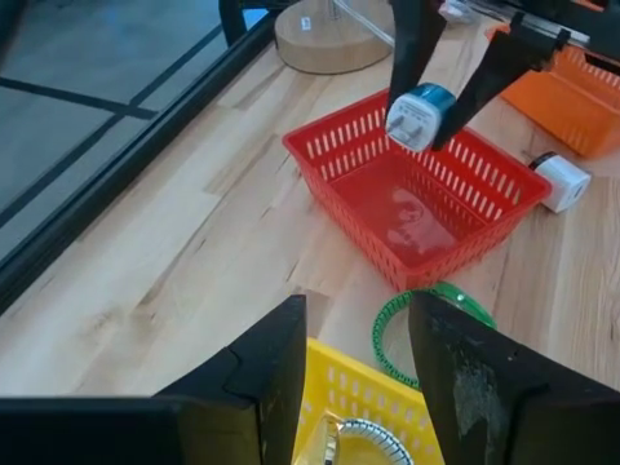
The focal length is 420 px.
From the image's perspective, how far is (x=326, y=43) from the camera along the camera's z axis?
0.450 meters

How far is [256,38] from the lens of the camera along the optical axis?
0.513 m

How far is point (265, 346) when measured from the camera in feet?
0.243

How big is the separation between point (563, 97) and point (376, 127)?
147 mm

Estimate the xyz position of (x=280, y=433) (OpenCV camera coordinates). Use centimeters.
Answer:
(-0.5, 3.4, 7.1)

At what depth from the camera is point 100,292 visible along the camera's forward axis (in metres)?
0.316

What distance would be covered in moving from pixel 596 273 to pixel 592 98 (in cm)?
12.7

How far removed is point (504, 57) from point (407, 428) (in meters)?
0.191

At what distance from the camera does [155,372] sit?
26.8 centimetres

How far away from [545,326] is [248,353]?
24.0cm

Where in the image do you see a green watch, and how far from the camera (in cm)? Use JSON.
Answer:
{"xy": [393, 339], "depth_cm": 26.1}

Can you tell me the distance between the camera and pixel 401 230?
0.310m

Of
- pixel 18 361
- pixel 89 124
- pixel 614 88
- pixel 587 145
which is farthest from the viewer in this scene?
pixel 89 124

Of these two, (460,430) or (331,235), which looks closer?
(460,430)

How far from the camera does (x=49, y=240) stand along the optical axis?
1.114 ft

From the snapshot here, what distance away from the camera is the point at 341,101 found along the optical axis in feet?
1.406

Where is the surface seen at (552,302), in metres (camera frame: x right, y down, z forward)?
(0.155, 0.045, 0.260)

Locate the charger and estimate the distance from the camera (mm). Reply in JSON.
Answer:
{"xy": [421, 114], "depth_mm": 237}

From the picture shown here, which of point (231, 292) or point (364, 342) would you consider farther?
point (231, 292)

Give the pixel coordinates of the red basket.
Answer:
(335, 194)
